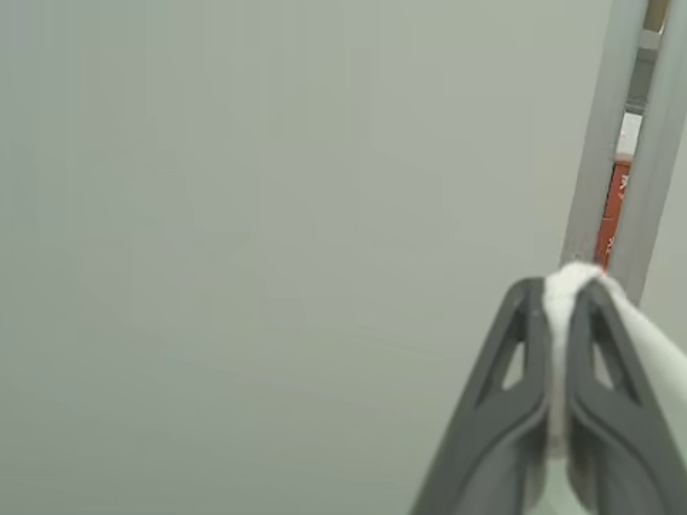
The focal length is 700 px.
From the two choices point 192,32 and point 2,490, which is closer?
point 192,32

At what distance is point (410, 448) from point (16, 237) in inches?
15.26

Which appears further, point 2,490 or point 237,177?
point 2,490

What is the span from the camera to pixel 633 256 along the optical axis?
61.4 centimetres

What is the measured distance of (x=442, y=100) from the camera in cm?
61.0

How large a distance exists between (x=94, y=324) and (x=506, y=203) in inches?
14.81

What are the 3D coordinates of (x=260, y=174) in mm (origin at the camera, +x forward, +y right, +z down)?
(640, -67, -72)

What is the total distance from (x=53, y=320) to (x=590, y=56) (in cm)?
52.3

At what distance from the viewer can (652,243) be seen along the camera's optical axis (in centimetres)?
60.9

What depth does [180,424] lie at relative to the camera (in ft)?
2.289

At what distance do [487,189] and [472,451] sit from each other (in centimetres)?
56.8

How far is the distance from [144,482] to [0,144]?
32.2cm

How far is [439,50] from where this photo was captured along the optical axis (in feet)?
1.972

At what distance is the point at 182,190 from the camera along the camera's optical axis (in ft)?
2.128

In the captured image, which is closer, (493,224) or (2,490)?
(493,224)

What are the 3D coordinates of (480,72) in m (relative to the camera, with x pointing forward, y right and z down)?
(0.601, 0.118, -0.163)

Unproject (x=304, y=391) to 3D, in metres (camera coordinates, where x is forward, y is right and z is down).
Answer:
(0.682, -0.033, 0.125)

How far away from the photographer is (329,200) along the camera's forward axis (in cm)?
63.9

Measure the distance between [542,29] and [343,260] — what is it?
270mm

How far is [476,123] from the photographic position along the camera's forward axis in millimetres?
611

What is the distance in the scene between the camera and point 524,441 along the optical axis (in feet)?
0.247
